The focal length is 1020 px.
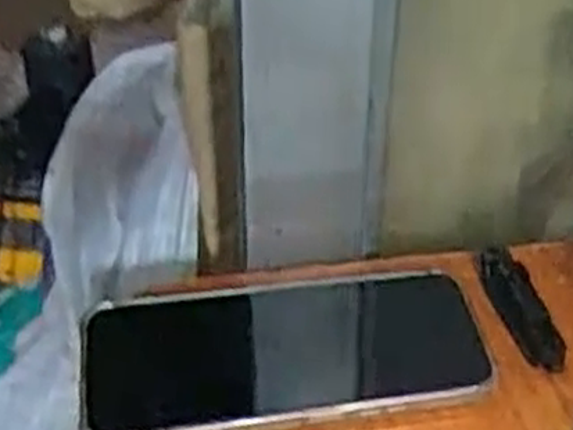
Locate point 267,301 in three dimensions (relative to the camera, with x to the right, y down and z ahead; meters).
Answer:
(-0.008, 0.039, 0.469)

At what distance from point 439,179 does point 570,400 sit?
30.2 cm

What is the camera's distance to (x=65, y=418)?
2.247 ft

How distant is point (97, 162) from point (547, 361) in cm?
40.1

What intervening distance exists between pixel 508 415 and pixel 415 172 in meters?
0.312

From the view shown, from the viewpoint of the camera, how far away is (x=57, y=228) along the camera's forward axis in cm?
70.0

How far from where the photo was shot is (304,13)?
1.508 ft

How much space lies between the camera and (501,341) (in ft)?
1.482

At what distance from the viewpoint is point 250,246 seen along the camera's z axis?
1.704ft

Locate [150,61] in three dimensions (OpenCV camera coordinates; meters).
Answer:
(-0.087, -0.101, 0.712)

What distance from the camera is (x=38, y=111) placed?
1.156 m

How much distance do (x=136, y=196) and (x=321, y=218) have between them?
0.848 ft

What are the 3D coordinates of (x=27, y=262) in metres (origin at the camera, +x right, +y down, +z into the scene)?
(-0.281, 0.055, 1.216)

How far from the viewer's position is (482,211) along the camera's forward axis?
2.469 feet

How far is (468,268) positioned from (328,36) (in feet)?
0.413

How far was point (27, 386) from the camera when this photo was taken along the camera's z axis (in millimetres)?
704

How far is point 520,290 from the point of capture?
45.9cm
